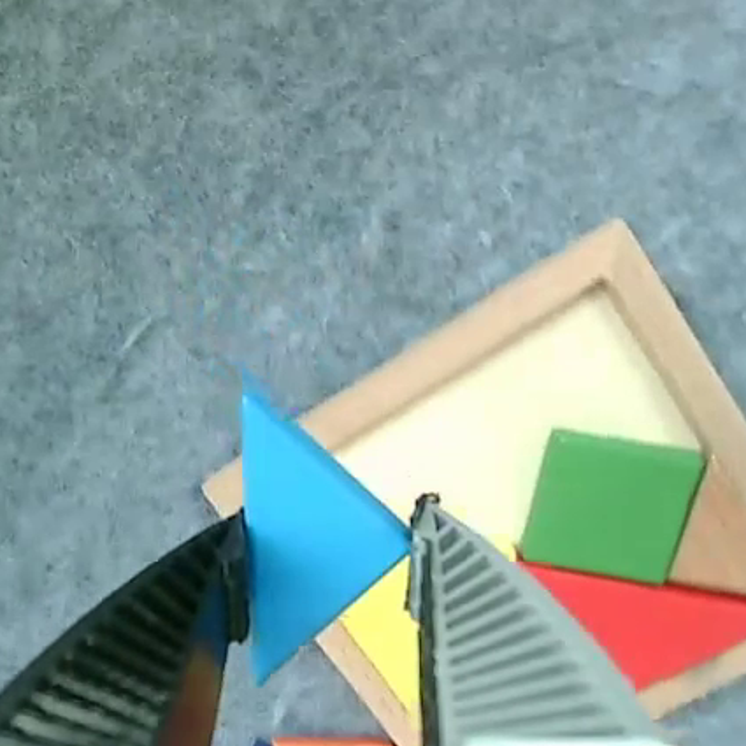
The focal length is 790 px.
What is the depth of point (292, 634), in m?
0.129
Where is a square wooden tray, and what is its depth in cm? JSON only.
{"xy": [439, 343], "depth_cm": 19.4}
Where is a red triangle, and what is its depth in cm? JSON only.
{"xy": [648, 624], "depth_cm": 20.2}
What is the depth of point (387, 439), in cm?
20.4
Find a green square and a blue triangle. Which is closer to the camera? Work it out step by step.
Green square: pixel (609, 506), depth ≈ 19.5 cm
Blue triangle: pixel (308, 527), depth ≈ 12.5 cm
Depths: 12.5 < 19.5
Answer: blue triangle
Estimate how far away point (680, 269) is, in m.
0.188
